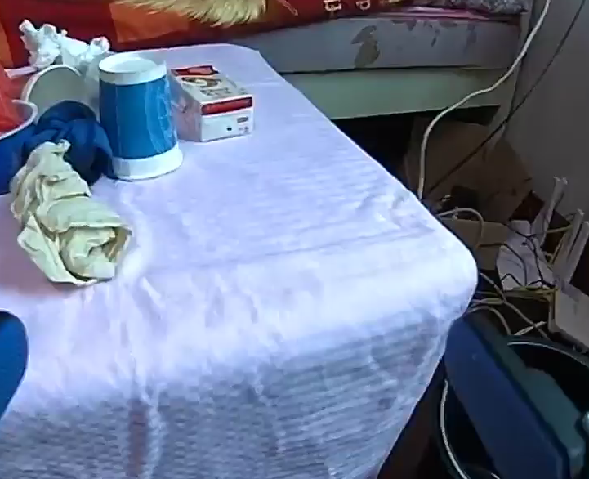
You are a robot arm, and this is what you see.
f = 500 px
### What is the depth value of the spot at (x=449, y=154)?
114.2 cm

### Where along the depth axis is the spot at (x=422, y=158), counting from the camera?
112.8 cm

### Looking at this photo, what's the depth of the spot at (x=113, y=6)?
62.5 cm

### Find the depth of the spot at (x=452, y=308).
31.2 cm

